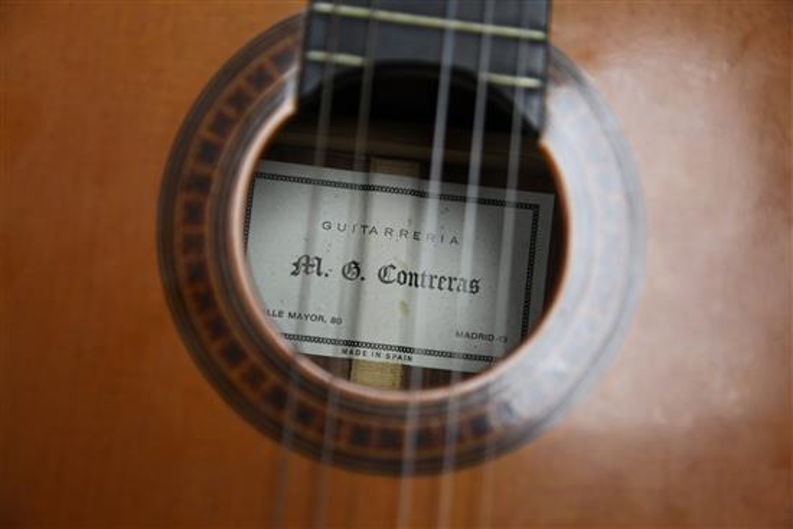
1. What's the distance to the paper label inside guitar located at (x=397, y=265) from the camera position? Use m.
Its depth is about 0.40 m.
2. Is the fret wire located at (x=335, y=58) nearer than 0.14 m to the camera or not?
no
